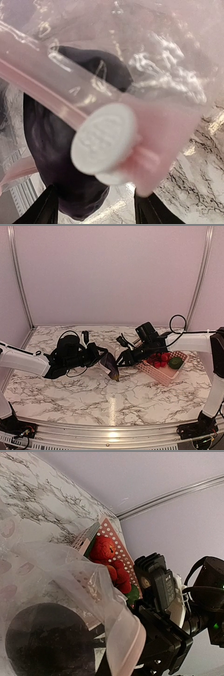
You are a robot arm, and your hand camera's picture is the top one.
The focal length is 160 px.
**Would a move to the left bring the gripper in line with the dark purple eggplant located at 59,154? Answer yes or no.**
yes

